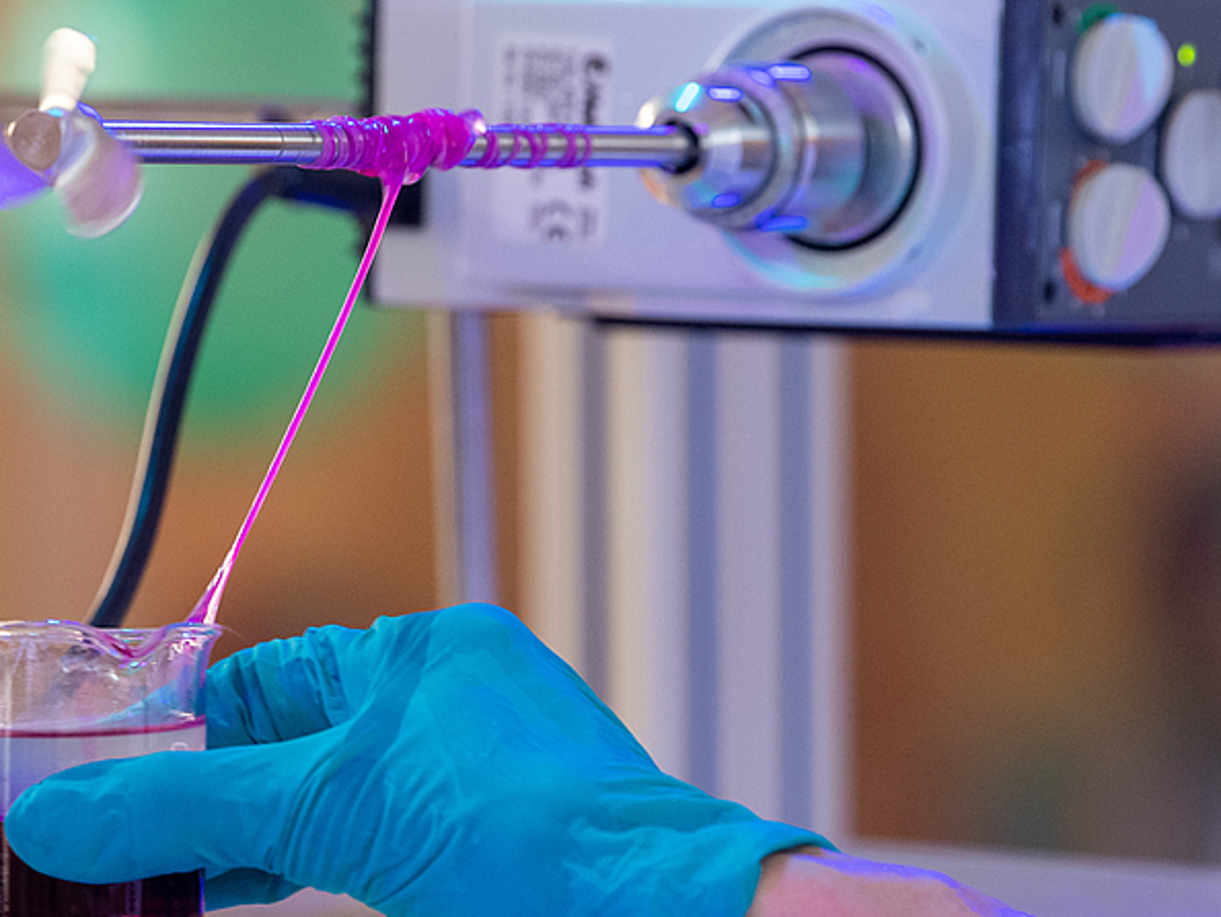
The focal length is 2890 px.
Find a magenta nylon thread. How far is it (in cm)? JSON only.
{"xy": [395, 169], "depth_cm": 58.1}
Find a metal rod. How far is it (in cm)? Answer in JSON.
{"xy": [313, 147], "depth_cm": 55.6}
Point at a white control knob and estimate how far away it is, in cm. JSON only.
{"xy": [1207, 155], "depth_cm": 69.1}
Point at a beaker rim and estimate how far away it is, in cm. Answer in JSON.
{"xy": [95, 634], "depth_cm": 56.4}
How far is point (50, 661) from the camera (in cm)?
56.6
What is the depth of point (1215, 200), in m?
0.694
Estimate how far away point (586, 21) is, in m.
0.697
